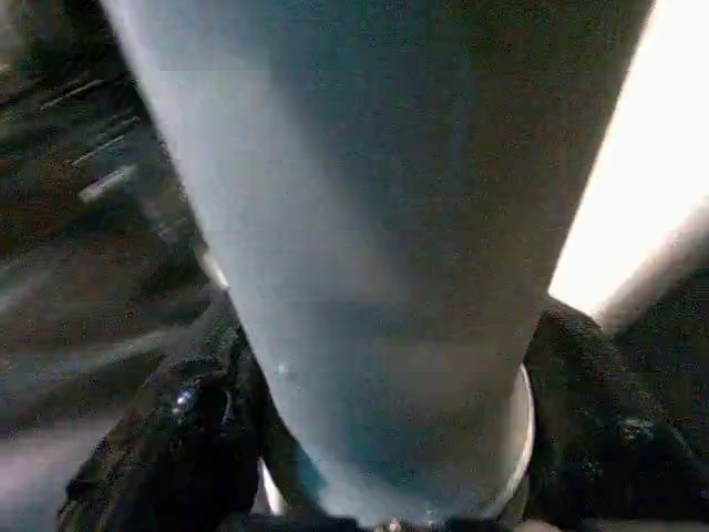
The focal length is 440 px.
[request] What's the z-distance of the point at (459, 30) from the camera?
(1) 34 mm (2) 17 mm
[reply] (1)
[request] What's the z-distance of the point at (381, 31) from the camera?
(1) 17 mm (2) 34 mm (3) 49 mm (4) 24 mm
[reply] (2)
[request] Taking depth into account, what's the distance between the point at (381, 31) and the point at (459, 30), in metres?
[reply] 0.006 m
